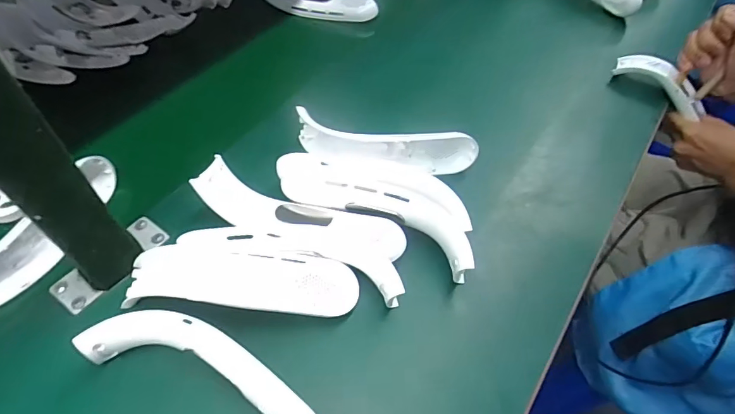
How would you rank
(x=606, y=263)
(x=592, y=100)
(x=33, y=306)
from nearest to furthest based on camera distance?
(x=33, y=306), (x=592, y=100), (x=606, y=263)

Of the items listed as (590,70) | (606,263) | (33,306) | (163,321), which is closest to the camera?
(163,321)

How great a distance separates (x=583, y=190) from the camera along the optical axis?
1.584ft

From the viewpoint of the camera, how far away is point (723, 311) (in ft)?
1.905

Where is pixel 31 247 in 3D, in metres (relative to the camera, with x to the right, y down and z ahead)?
(-0.311, 0.037, 0.410)

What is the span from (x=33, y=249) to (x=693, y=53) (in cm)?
77.8

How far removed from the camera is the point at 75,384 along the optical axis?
1.146 feet

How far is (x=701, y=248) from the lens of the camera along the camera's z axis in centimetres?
61.6

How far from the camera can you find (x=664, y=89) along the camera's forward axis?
23.46 inches

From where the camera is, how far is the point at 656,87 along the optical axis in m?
0.595

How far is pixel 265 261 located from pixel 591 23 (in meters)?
0.671

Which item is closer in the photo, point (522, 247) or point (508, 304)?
point (508, 304)

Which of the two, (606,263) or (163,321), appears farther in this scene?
(606,263)

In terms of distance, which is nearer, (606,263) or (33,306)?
(33,306)

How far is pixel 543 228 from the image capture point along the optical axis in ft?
1.488

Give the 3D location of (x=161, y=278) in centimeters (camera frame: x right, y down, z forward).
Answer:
(-17.6, 6.1, 38.0)

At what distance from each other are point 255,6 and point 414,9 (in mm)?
253

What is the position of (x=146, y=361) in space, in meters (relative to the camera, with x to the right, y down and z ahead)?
(-0.182, 0.127, 0.365)

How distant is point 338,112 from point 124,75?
297 mm

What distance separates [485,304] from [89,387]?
0.335 m

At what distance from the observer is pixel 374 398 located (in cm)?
36.5

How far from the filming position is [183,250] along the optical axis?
0.383 meters

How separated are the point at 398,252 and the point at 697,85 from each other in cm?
50.9
